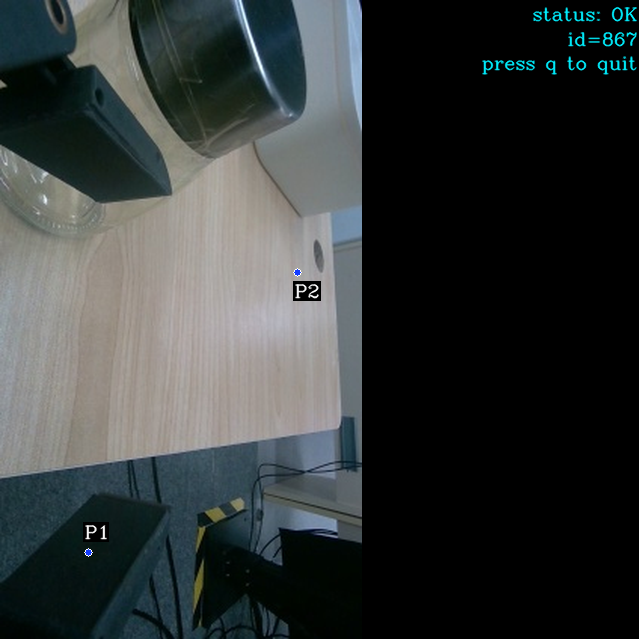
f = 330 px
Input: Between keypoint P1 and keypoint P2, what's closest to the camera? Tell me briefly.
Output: Looking at keypoint P1 and keypoint P2, the camera sits closer to keypoint P1.
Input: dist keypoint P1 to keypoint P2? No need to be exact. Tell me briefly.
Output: The distance separating keypoint P1 and keypoint P2 is roughly 15 inches.
